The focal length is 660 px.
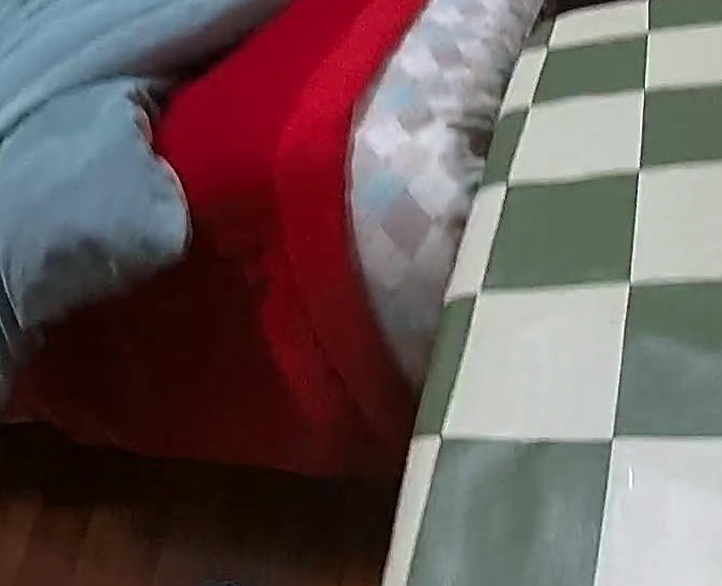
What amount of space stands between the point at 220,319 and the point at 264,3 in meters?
0.342

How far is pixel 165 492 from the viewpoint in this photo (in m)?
1.040

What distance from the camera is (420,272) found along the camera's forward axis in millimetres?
425

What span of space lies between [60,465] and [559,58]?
1.265 meters

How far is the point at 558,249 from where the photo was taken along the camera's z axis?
316 millimetres

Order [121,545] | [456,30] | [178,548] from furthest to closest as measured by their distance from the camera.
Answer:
[121,545]
[178,548]
[456,30]

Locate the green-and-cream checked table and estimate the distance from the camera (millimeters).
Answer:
(676, 524), 201 millimeters

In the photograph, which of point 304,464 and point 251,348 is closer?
point 251,348

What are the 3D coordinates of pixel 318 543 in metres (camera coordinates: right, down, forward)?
(-0.064, 0.321, 0.812)

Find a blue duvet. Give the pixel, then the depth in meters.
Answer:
(110,22), 0.591 meters

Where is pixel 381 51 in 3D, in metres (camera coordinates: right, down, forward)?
(0.009, -0.190, 0.493)

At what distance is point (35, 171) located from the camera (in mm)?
466

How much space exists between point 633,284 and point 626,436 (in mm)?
78

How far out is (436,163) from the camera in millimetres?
422

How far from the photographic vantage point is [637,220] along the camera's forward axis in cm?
30.2

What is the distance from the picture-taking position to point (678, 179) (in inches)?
12.05

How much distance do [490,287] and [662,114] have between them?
5.97 inches

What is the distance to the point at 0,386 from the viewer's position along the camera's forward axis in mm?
570

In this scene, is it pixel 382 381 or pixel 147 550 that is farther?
pixel 147 550
